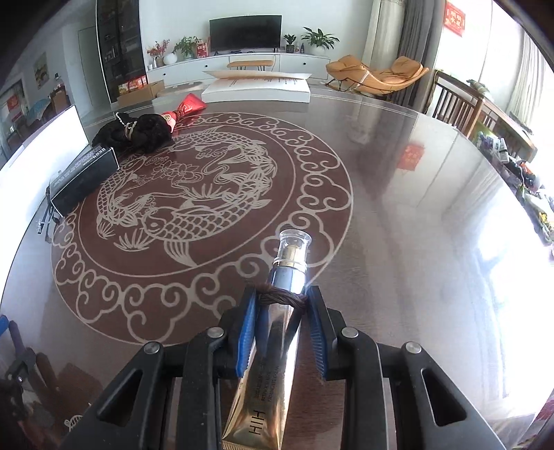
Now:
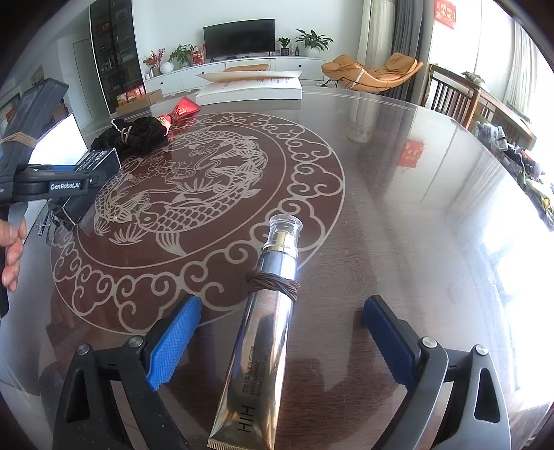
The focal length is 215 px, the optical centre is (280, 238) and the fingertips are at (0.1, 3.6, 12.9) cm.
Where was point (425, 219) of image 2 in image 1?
[421, 221]
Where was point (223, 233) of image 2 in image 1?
[234, 245]
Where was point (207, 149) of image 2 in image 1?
[214, 151]
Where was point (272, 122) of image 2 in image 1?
[280, 127]
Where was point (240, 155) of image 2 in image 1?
[249, 162]
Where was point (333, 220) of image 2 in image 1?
[341, 237]
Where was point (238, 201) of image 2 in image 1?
[248, 211]
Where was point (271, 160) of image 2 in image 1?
[280, 169]
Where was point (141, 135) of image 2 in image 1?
[147, 133]
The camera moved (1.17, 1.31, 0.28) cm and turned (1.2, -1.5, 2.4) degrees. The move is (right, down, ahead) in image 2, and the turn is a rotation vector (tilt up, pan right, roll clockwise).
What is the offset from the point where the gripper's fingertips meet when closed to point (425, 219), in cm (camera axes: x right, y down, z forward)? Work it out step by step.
Match in image 1: (421, 221)
Lens distortion: too large to triangulate
Depth: about 16.0 cm
Right of the camera: about 12.9 cm
Down from the camera: about -1.6 cm
Offset = (right, down, depth) - fingertips = (12.9, -1.6, 16.0) - (0.1, 3.6, 12.9) = (12.8, -5.2, 3.1) cm
Would closing now pinch that exact spot? no
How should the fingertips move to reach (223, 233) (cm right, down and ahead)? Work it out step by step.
Match in image 1: (234, 245)
Lens distortion: small
Corrected for the turn = (234, 245) rotated by (-1.2, 1.5, -2.4) degrees = (240, 251)
Disparity in y = 251 - 233 = 18 px
Pixels from centre = 251 - 238 = 13 px
Depth = (focal length * move down - pixels from centre * move ahead) / disparity = (215 * 1.31 - 13 * 0.28) / 18 = (281.65 - 3.64) / 18 = 278.01 / 18 = 15.4 cm
Right of the camera = (x - centre x) * depth / focal length = (223 - 280) * 15.4 / 215 = -4.1 cm
Down from the camera = (y - centre y) * depth / focal length = (233 - 238) * 15.4 / 215 = -0.4 cm
Offset = (right, down, depth) - fingertips = (-4.1, -0.4, 15.4) - (0.1, 3.6, 12.9) = (-4.2, -4.0, 2.5) cm
Would closing now pinch that exact spot? no
